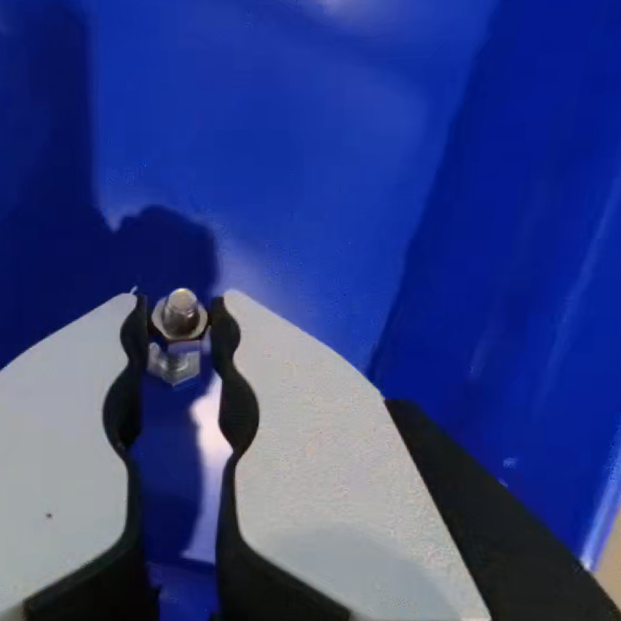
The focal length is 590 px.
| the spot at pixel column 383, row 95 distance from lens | 0.234 m. |
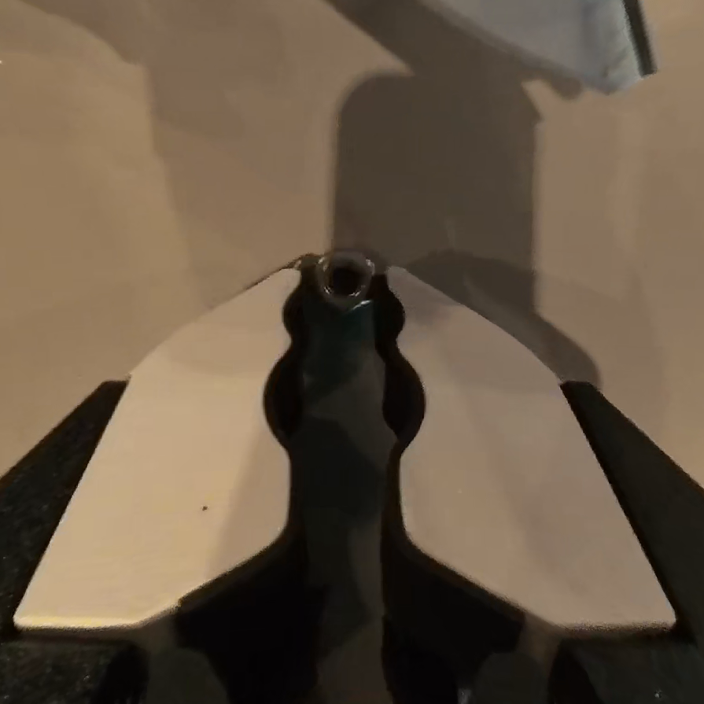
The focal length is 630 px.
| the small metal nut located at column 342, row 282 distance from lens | 0.146 m. |
